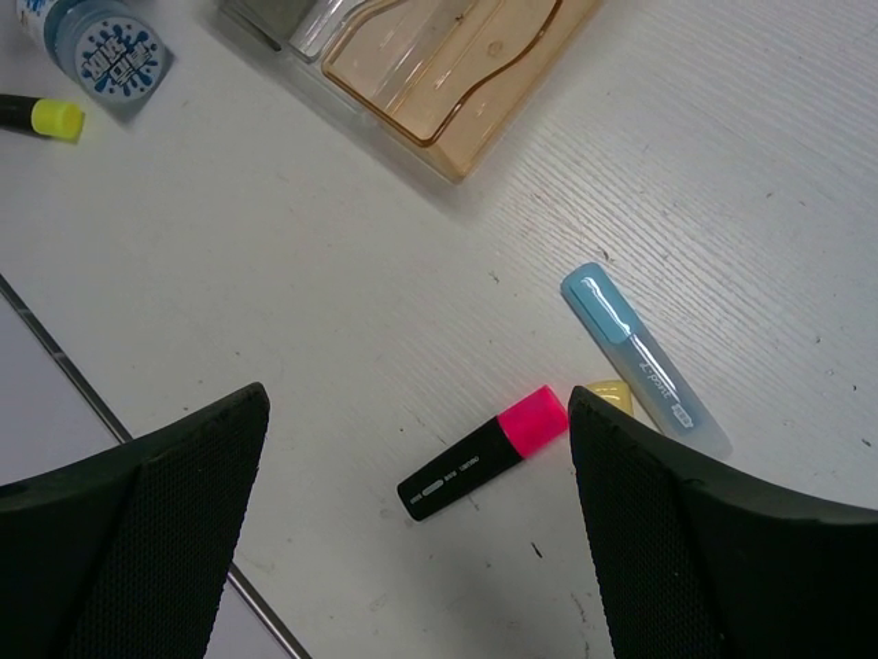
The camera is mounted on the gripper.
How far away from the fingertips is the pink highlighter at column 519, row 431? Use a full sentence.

The distance from the fingertips to the pink highlighter at column 519, row 431 is 5.7 in.

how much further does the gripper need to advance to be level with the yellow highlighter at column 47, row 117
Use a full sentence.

The axial distance from the jaws to the yellow highlighter at column 47, row 117 is 11.8 in.

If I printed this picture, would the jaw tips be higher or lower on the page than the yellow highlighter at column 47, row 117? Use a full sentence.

In the picture, the jaw tips appear lower than the yellow highlighter at column 47, row 117.

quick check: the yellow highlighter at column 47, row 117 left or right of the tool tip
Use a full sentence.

Measured against the claw, the yellow highlighter at column 47, row 117 lies left.

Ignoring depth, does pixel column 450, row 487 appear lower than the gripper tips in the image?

Yes.

